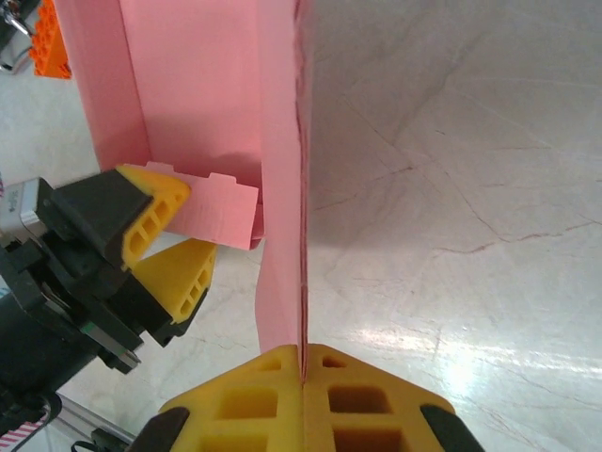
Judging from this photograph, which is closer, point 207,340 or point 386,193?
point 386,193

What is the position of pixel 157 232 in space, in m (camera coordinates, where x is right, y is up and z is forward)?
(-0.075, -0.003, 0.198)

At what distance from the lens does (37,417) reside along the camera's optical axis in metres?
0.18

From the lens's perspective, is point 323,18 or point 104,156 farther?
point 104,156

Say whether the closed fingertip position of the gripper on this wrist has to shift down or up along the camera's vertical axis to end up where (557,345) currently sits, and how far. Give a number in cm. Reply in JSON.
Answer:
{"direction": "down", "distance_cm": 2.0}

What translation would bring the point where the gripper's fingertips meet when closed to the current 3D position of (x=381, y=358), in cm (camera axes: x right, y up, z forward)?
(5.1, -4.5, 13.4)

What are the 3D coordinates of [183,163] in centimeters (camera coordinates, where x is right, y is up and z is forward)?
(-7.7, 4.4, 25.2)

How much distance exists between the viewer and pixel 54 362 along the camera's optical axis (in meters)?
0.18

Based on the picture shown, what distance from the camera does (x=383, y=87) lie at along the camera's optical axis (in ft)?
0.65

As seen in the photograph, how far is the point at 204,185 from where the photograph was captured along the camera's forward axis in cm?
21.8

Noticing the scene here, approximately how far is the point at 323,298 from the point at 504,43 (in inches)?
6.70

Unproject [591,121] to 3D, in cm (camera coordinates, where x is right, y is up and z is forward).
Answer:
(12.1, 4.3, 15.0)

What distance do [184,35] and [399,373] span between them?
0.24 meters

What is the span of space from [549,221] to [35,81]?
531mm

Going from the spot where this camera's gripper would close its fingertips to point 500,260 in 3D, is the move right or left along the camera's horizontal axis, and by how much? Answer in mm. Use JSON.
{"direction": "right", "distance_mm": 98}

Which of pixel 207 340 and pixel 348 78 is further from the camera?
pixel 207 340

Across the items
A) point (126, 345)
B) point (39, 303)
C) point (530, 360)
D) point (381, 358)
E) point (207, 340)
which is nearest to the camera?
point (39, 303)

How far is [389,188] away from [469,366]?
0.10 meters

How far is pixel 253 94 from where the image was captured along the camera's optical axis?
22.2cm

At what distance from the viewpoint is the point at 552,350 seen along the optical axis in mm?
172

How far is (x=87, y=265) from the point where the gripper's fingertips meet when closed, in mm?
127

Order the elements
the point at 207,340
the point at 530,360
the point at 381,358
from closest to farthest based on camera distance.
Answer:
the point at 530,360, the point at 381,358, the point at 207,340

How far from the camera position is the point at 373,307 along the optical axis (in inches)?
8.80

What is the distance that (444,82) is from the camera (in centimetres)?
17.9

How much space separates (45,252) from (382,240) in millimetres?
173

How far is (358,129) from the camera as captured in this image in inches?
8.25

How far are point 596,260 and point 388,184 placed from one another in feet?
0.33
